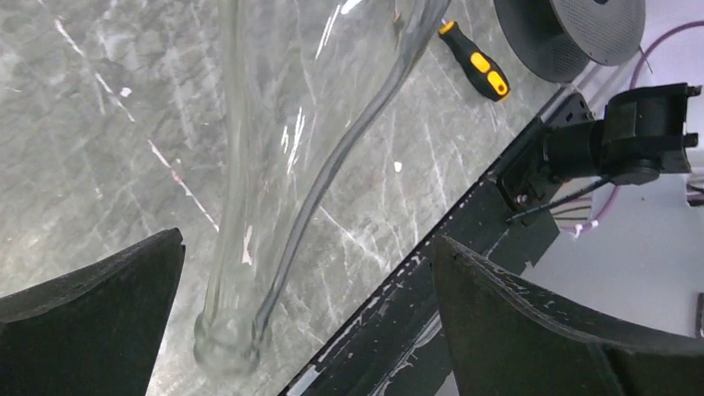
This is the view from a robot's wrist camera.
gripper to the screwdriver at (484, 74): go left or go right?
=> The answer is right.
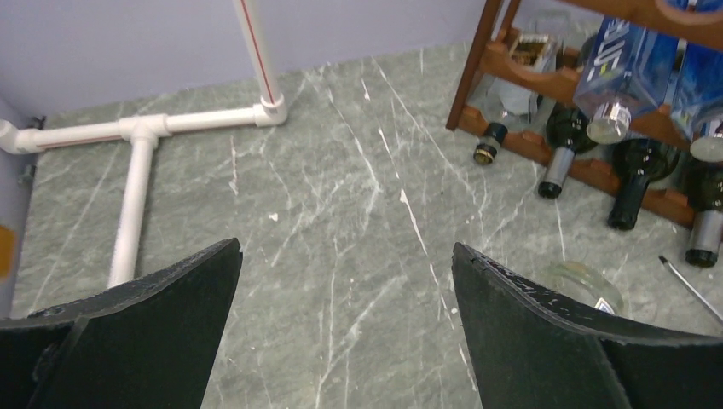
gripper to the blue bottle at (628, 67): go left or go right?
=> The answer is right.
